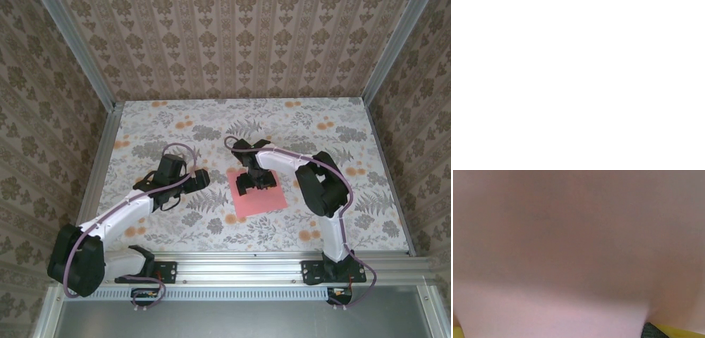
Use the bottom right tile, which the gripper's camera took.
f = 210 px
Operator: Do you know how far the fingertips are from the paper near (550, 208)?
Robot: 0.057 meters
